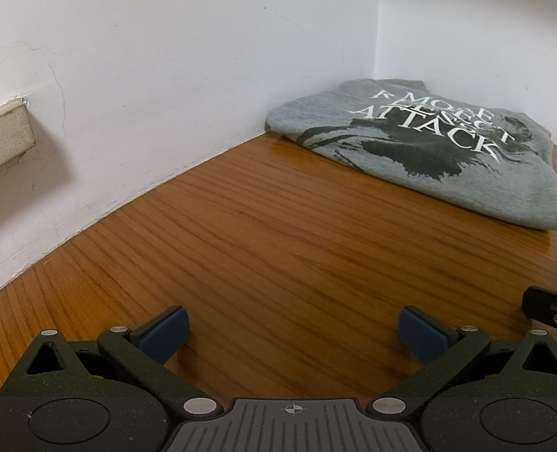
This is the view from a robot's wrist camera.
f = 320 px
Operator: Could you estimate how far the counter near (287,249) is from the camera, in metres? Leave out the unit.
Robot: 0.217
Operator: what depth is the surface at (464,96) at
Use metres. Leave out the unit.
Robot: 0.469
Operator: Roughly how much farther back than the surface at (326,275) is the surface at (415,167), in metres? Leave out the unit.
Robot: 0.077
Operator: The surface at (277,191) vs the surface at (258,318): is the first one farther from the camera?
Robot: Yes
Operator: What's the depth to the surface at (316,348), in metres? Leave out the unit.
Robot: 0.154
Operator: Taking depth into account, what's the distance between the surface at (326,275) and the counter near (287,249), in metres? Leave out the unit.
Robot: 0.036
